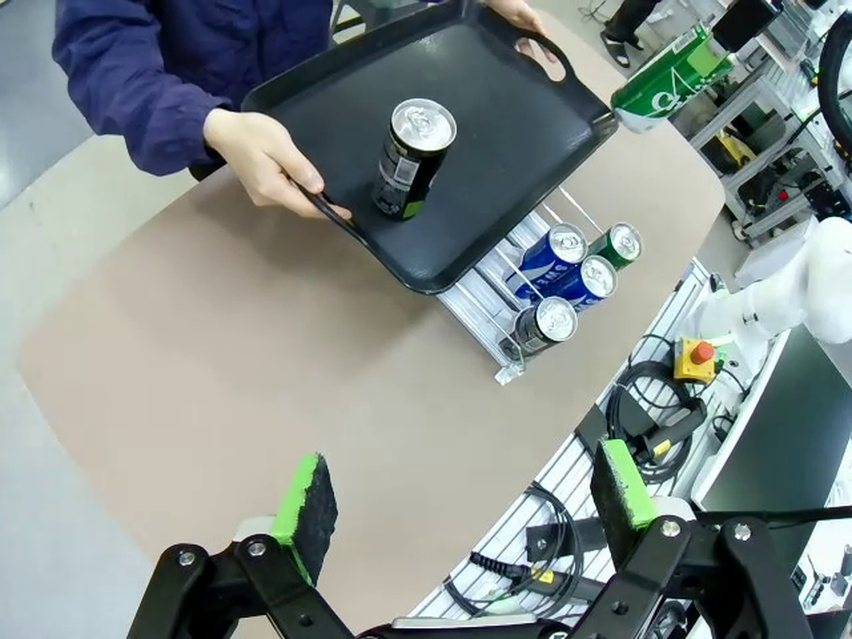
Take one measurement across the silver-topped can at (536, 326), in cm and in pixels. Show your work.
Physical size ~ 5.0 cm
Opposite edges: (528, 308), (546, 348)
Size in the image = sqrt((546 - 528)**2 + (348 - 308)**2) = 44 px
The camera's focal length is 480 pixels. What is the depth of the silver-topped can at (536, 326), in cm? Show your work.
Depth = focal length * physical size / size in the image = 480 * 5.0 / 44 = 54.5 cm
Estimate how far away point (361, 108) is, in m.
0.52
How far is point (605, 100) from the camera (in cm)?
84.9
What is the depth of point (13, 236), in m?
1.27
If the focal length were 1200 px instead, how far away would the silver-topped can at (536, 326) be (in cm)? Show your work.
Depth = focal length * physical size / size in the image = 1200 * 5.0 / 44 = 136.4 cm
